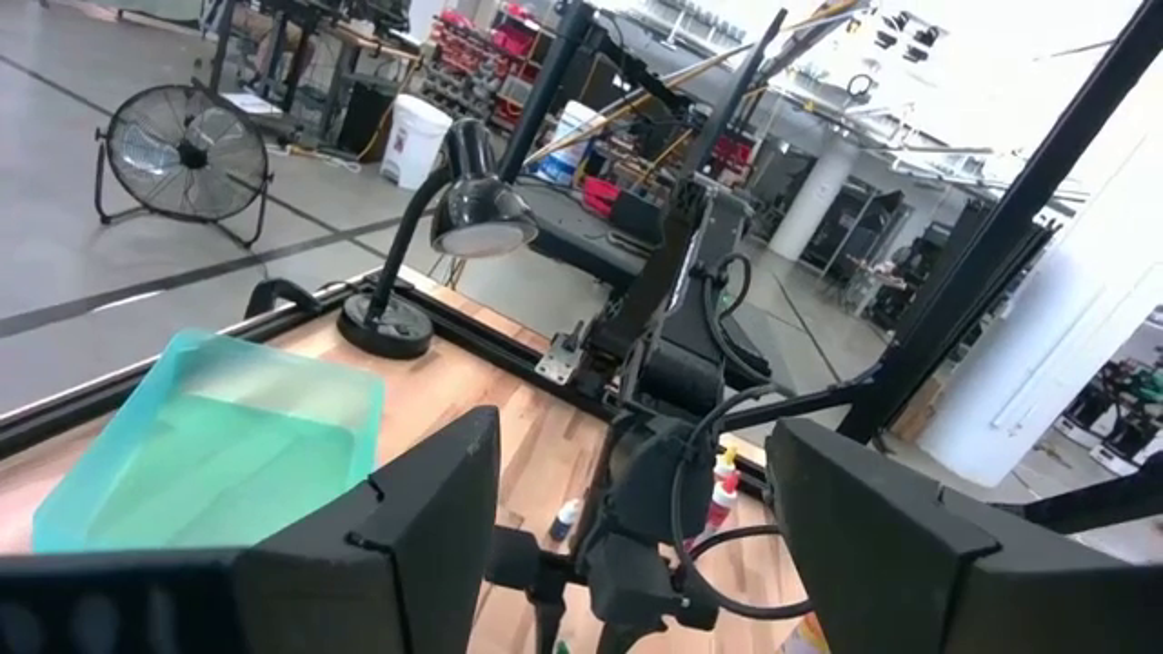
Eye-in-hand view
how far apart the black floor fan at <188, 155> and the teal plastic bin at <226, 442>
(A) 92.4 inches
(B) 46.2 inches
A
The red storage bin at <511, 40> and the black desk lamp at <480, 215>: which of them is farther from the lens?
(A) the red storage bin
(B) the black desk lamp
A
